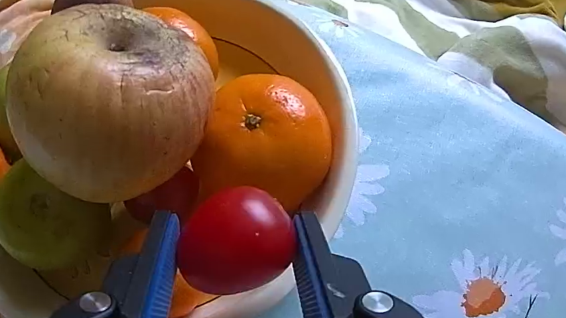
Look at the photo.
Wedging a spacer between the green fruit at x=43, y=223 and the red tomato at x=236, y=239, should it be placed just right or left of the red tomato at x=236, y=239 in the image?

Left

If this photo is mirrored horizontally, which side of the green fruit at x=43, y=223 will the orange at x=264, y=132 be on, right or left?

Left

